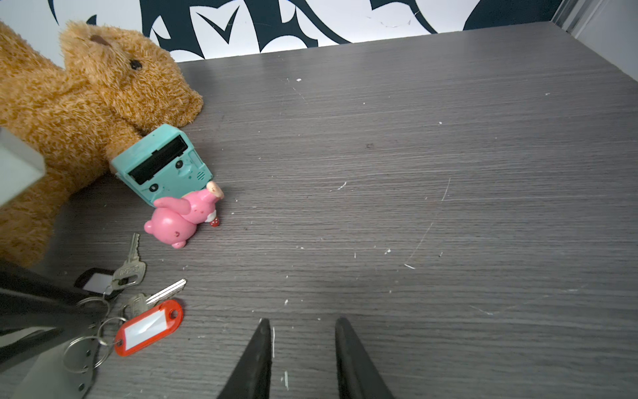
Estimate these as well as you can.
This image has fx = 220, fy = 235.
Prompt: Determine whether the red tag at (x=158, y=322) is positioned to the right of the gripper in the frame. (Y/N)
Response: N

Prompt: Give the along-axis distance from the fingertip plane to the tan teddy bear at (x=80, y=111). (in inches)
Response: Approximately 7.5 inches

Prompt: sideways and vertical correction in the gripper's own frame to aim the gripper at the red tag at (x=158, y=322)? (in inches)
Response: Left: 4.2 inches; down: 2.4 inches

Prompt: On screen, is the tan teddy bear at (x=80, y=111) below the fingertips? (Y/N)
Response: N

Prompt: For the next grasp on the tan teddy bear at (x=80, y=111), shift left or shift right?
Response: Left

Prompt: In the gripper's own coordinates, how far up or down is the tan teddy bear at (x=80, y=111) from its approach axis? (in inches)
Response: Up: 2.4 inches

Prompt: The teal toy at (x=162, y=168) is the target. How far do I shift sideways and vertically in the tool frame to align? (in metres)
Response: Left: 0.126 metres; up: 0.021 metres

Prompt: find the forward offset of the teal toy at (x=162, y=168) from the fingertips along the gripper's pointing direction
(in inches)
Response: Approximately 5.3 inches

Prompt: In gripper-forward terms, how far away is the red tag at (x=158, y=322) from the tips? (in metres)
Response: Approximately 0.050 metres

